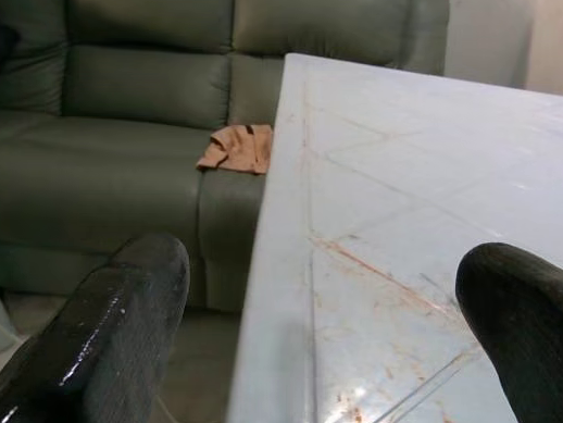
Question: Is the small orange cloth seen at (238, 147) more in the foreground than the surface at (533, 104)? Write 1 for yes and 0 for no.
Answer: 0

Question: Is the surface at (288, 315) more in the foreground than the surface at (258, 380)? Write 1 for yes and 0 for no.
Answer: 0

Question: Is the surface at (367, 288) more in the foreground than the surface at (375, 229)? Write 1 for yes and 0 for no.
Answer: 1

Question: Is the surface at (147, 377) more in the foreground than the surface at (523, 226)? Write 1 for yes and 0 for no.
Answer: 1

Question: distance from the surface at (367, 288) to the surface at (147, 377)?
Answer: 0.196 m

